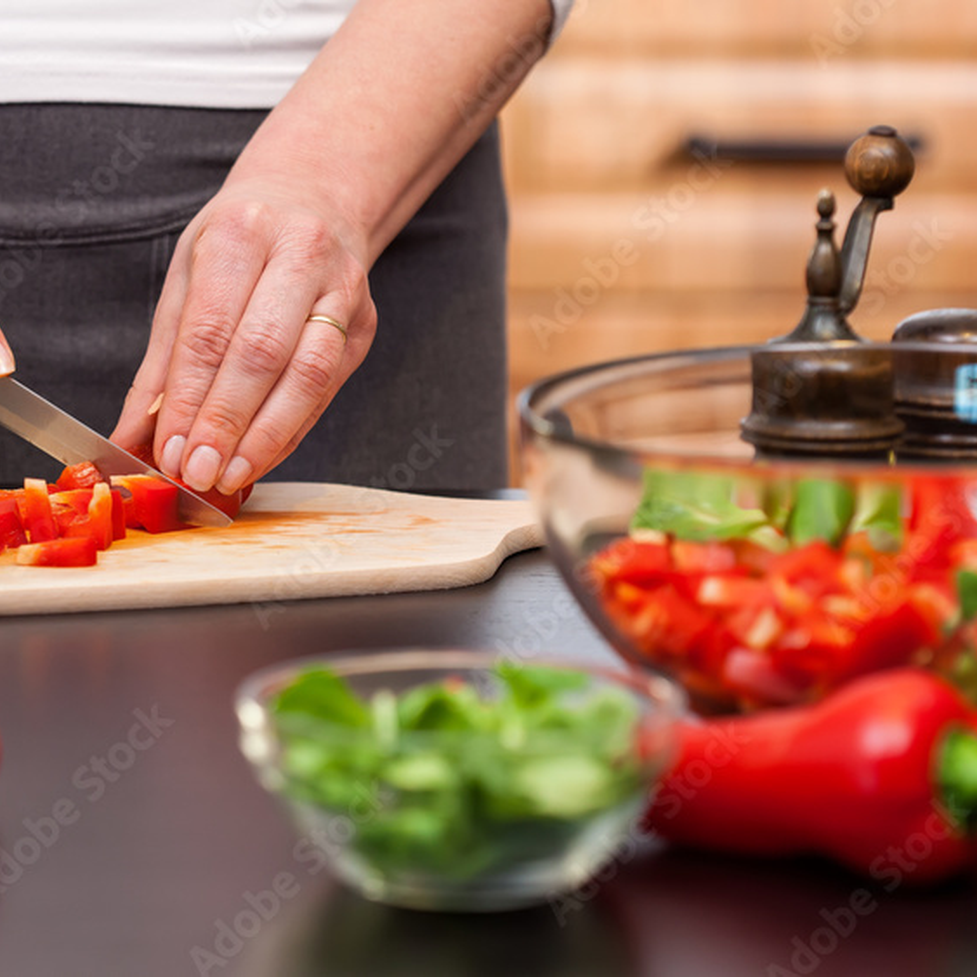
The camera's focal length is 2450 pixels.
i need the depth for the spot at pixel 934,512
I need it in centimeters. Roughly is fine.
64 cm
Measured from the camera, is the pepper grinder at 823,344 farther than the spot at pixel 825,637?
yes
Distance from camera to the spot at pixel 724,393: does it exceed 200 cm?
no
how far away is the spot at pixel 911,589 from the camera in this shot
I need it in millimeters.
631 mm
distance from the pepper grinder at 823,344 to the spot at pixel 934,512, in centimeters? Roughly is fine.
17 cm
